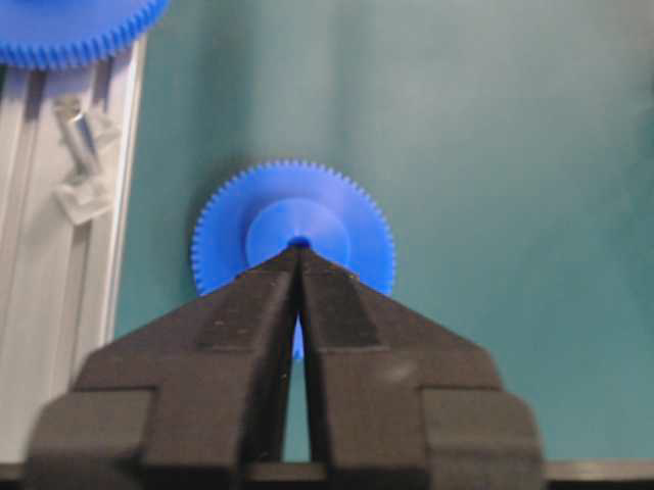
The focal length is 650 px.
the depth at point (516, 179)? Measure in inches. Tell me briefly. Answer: Its depth is about 13.8 in.
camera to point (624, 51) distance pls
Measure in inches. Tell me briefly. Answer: I'd say 15.4 in.
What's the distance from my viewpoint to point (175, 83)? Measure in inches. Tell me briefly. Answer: Depth: 13.0 in.
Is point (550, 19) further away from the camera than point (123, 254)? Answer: yes
